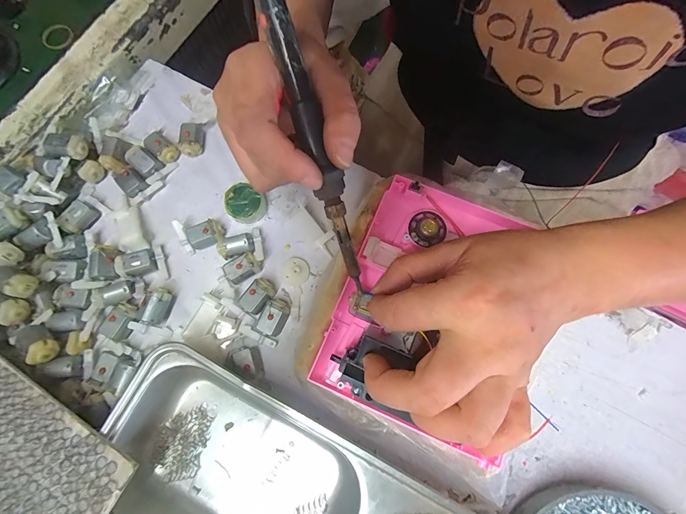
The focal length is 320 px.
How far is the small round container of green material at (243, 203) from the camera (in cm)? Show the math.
Edges: (224, 203), (268, 203)
Actual size ≈ 3.8 cm
Apparent size = 268 - 224 = 44 px
Depth = focal length × actual size / apparent size = 320 × 3.8 / 44 = 27.6 cm
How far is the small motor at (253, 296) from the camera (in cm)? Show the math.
Edges: (269, 280), (243, 311)
Actual size ≈ 3.3 cm
Apparent size = √((269 - 243)² + (311 - 280)²) = 40 px
Depth = focal length × actual size / apparent size = 320 × 3.3 / 40 = 26.4 cm
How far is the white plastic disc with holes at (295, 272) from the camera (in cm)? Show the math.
Edges: (296, 256), (296, 287)
Actual size ≈ 2.6 cm
Apparent size = 287 - 256 = 31 px
Depth = focal length × actual size / apparent size = 320 × 2.6 / 31 = 26.8 cm
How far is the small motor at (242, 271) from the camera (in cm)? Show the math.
Edges: (225, 278), (256, 258)
Actual size ≈ 3.0 cm
Apparent size = √((256 - 225)² + (278 - 258)²) = 37 px
Depth = focal length × actual size / apparent size = 320 × 3.0 / 37 = 25.9 cm
